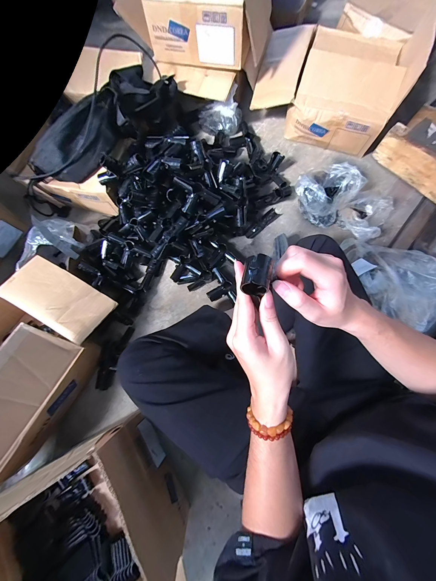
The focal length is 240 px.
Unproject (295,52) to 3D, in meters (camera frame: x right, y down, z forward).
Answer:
(0.250, -0.770, 0.781)

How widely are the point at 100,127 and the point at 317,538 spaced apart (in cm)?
83.9

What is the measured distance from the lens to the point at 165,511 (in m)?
0.486

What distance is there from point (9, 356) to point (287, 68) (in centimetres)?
109.4

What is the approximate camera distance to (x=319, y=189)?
659mm

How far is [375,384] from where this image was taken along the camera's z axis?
0.419 meters

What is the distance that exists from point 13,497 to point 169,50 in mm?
1154

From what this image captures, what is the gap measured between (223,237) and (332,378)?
489mm

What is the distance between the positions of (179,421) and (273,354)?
267 millimetres

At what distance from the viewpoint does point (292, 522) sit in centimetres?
28.5

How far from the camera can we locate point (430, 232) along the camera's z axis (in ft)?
2.396

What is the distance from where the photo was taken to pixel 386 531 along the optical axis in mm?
196

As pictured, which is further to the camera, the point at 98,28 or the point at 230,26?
the point at 98,28

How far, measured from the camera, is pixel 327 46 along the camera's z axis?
773 mm

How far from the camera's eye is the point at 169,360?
0.471m

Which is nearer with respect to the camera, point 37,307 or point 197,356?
point 197,356

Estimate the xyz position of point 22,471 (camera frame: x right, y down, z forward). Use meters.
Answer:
(-0.485, 0.449, 0.598)

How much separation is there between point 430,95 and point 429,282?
0.749 meters

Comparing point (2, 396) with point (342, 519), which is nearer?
point (342, 519)

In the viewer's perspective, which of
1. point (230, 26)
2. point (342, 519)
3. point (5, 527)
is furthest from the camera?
point (230, 26)

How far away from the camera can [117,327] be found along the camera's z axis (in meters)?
0.681

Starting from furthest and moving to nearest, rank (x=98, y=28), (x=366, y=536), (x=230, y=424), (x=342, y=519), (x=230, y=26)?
(x=98, y=28) > (x=230, y=26) > (x=230, y=424) > (x=342, y=519) > (x=366, y=536)

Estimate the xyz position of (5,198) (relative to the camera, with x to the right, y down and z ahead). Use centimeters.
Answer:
(-68.3, -29.7, 77.7)
